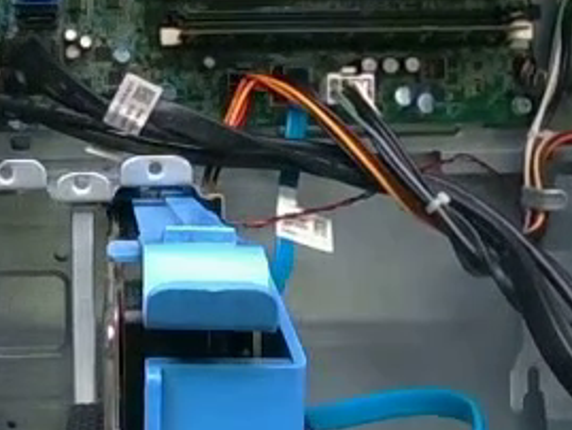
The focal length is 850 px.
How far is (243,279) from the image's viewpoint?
11.4cm

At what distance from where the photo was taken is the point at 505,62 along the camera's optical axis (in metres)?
0.37

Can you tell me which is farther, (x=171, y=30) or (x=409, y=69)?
(x=409, y=69)

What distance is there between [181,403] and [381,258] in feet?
0.92

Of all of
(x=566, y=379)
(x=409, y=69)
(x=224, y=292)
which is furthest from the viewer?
(x=409, y=69)

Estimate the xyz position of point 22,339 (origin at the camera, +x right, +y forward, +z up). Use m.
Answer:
(-0.111, 0.350, -0.053)

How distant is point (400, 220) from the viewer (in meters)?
0.39

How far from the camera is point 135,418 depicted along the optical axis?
11.3 centimetres

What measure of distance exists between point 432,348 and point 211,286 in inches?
11.50

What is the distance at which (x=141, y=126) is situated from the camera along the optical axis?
0.27m

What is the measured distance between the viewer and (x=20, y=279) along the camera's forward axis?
348mm

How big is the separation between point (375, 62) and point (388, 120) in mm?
27

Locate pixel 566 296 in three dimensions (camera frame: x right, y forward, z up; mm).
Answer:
(88, 296, -25)

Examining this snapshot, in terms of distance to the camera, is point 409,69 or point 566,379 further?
point 409,69

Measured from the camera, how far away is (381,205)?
38.3 centimetres

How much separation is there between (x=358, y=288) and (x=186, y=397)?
0.907 ft

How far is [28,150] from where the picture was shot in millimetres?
337

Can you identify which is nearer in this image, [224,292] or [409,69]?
[224,292]

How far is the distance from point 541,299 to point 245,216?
10.2 cm

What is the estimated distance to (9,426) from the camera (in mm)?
351

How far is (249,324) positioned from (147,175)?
0.312ft

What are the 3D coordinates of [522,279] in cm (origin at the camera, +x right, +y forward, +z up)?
(7.4, 29.5, -2.0)

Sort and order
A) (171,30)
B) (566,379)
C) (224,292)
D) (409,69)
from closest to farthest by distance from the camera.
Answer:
1. (224,292)
2. (566,379)
3. (171,30)
4. (409,69)
